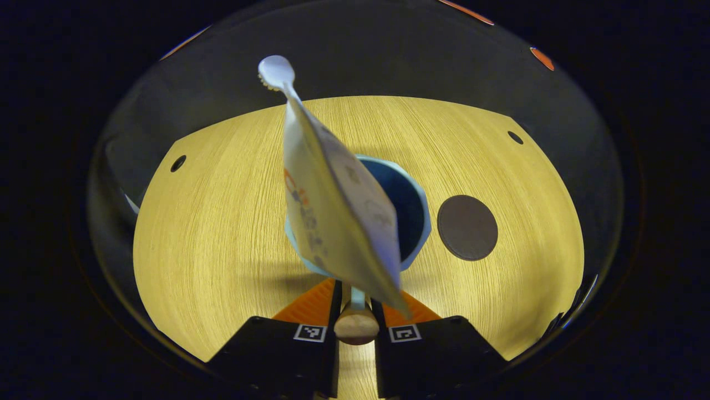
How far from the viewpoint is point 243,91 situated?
239 millimetres

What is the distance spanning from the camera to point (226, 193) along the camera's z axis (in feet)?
0.851

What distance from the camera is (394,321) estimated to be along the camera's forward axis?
0.077 metres

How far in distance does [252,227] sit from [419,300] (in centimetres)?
25.6

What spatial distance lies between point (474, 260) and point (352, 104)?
16.71 inches

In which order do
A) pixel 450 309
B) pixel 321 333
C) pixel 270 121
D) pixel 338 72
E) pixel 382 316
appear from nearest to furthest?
1. pixel 321 333
2. pixel 382 316
3. pixel 450 309
4. pixel 338 72
5. pixel 270 121

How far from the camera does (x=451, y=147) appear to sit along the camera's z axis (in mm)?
309

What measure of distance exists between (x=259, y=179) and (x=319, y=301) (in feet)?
0.834

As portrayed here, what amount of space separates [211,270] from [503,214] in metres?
0.505

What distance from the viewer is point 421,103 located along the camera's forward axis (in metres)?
0.370

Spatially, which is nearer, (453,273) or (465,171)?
(453,273)

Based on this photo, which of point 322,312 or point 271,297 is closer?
point 322,312

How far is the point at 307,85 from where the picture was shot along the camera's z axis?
27.4cm

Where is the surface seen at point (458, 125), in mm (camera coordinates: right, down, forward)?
(262, -228, 351)

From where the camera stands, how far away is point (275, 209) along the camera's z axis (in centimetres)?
24.5

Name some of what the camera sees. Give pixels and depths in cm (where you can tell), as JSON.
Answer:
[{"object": "white toothbrush", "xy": [275, 71]}, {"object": "round dark coaster", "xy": [467, 228], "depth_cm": 22.7}, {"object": "white toothpaste tube", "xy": [333, 211]}, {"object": "wooden desktop", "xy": [211, 223], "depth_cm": 23.1}, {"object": "pale blue cup", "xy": [416, 192]}]

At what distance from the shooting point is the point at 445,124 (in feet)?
1.141

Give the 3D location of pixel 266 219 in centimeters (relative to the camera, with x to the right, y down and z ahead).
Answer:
(-12.9, 2.4, 23.7)
